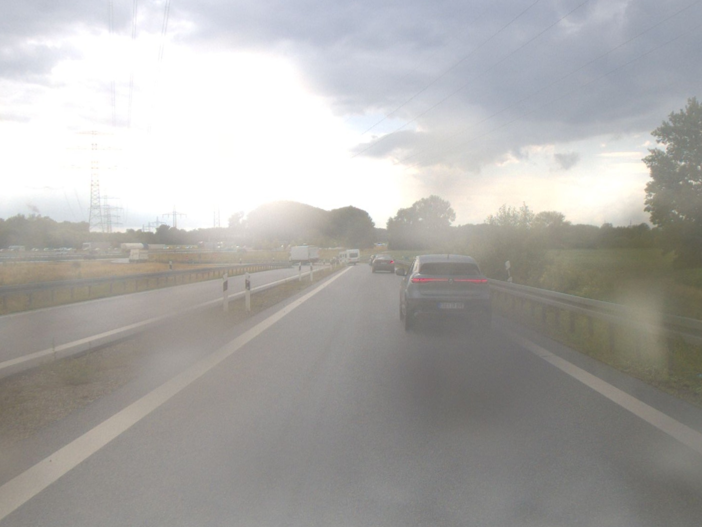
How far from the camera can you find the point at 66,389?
9891 millimetres

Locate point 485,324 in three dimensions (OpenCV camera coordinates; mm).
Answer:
(2536, 1095, 15067)

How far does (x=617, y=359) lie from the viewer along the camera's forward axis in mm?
11974

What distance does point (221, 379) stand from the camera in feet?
33.5

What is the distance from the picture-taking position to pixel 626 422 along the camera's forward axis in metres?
7.34

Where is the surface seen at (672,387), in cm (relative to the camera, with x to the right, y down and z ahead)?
(388, 142, 952)

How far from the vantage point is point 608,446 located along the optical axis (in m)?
6.49

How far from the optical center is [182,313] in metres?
22.4

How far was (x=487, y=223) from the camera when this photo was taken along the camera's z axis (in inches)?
1533

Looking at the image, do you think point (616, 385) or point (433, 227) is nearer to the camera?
point (616, 385)

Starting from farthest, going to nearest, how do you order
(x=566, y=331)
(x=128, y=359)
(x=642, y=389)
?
(x=566, y=331), (x=128, y=359), (x=642, y=389)

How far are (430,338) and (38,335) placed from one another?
812 centimetres

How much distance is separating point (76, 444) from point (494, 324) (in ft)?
31.9

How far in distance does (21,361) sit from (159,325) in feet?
19.8

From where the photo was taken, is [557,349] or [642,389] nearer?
[642,389]

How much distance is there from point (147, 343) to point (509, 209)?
1041 inches

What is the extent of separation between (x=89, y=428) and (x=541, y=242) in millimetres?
33680

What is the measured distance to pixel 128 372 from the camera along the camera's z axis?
430 inches

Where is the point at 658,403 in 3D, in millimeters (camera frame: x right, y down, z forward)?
(3237, 1403, 8334)

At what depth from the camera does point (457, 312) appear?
49.3 feet

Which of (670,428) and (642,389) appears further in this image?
(642,389)

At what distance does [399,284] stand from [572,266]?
18.2 metres

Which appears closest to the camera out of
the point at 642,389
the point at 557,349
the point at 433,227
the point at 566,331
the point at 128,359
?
the point at 642,389
